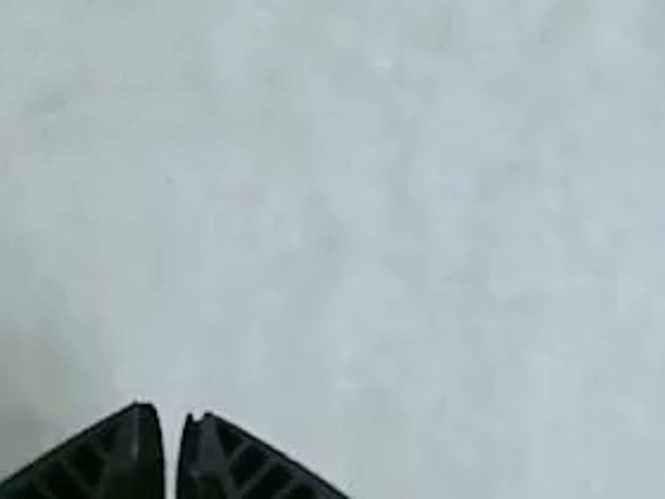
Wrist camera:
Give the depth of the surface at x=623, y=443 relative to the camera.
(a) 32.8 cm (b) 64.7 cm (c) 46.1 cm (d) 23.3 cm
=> d
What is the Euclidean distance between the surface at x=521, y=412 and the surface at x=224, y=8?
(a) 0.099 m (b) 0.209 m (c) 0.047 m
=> a
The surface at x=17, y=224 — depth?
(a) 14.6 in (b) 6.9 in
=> b
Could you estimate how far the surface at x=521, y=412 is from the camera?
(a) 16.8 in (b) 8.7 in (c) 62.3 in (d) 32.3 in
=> b
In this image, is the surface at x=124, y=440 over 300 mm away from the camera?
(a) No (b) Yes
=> a
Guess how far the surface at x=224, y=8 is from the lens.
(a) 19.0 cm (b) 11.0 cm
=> a
